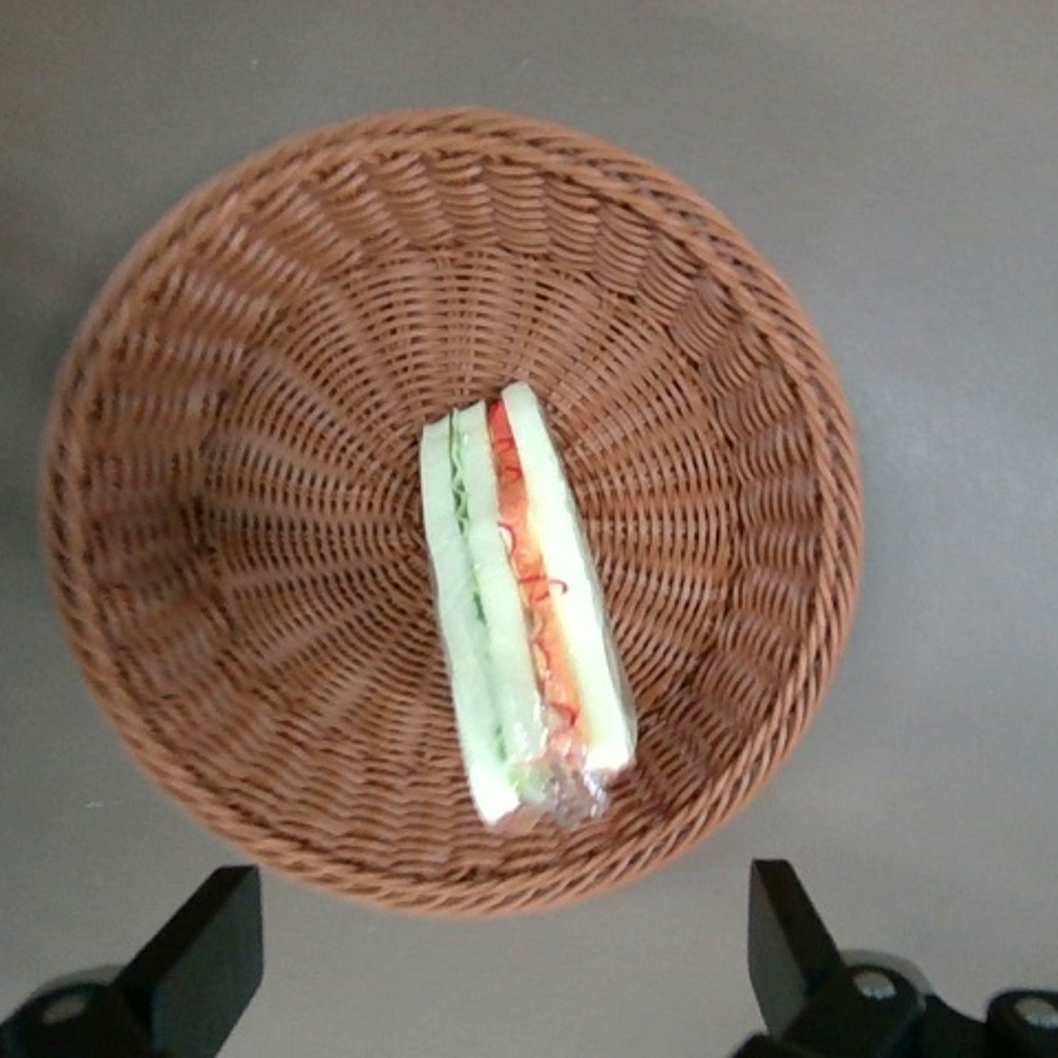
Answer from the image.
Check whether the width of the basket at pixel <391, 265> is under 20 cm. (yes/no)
no
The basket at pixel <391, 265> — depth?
12.8 in
